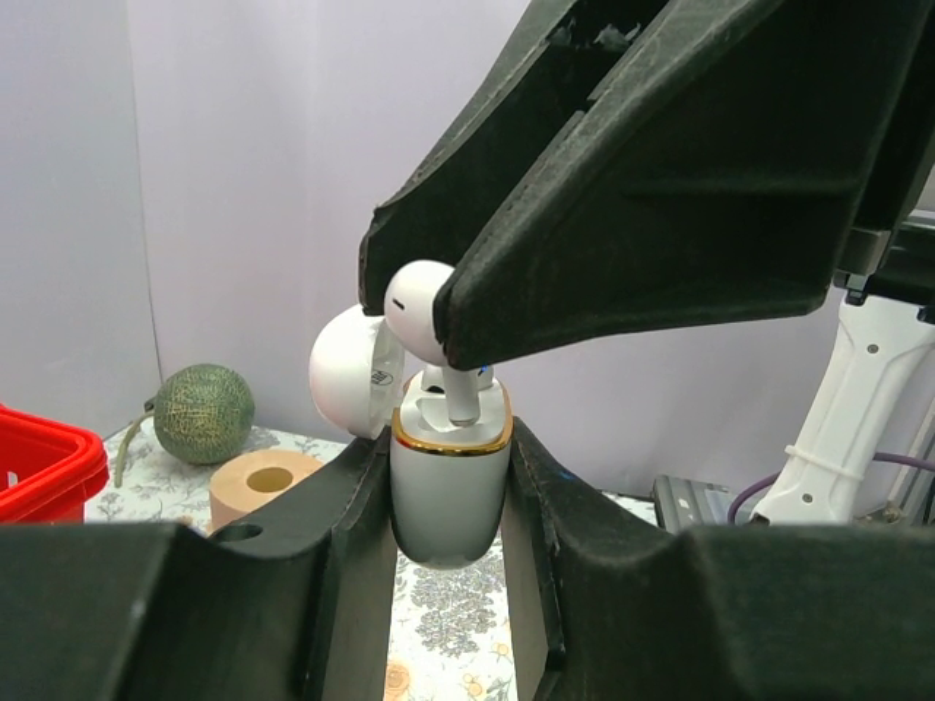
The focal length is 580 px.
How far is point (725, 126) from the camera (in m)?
0.091
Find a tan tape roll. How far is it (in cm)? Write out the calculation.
Position in the image: (268, 478)
Endpoints: (211, 501), (305, 454)
Apparent size = √((305 − 211)² + (501 − 454)²) = 105 px
Physical size ≈ 9.7 cm
Distance = focal length × physical size / apparent size = 580 × 9.7 / 105 = 53.6 cm
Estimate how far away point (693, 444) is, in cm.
75.2
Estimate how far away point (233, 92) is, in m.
0.699
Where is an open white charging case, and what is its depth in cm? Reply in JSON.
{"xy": [449, 497], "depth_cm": 10.9}
